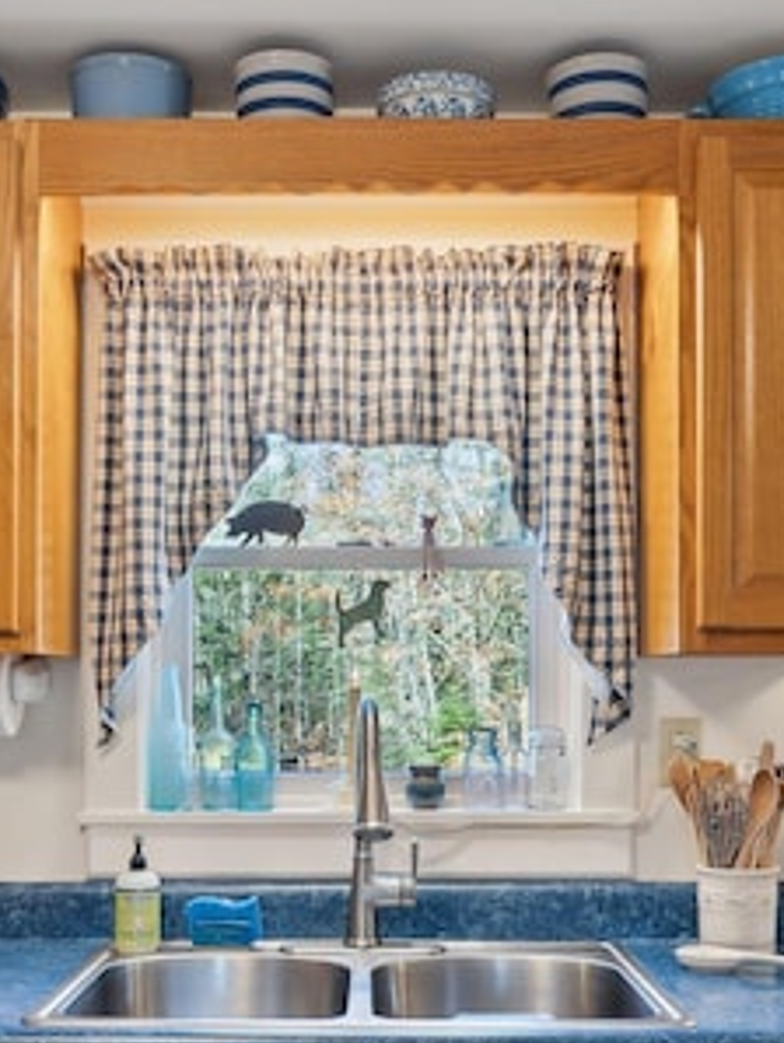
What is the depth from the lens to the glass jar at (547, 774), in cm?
234.2
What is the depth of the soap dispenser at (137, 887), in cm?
210.5
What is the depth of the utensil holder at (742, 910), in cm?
202.9
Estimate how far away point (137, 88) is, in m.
2.020
